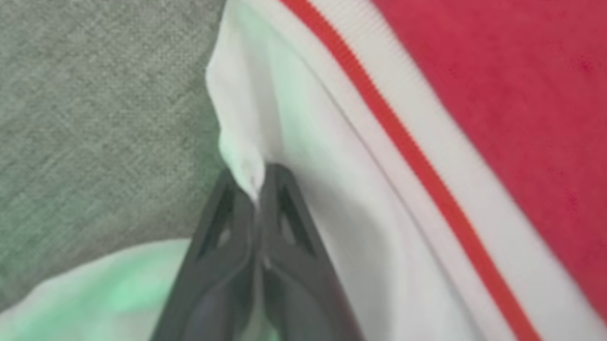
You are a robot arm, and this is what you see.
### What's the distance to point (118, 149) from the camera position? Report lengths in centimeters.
Estimated at 10.5 cm.

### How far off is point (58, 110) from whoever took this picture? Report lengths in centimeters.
It's about 10.4 cm away.

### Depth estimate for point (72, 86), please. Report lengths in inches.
Its depth is about 4.1 in.

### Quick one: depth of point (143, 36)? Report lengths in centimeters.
10.9 cm, roughly.

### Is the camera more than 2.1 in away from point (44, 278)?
Yes

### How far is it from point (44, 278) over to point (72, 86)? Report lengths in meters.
The distance is about 0.039 m.

